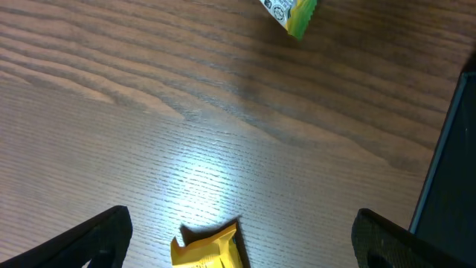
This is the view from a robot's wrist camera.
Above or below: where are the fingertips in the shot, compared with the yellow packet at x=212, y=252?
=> above
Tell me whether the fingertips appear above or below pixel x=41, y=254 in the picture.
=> above
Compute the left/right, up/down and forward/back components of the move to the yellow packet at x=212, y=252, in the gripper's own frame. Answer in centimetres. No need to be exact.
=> left by 2 cm, down by 9 cm, forward by 6 cm
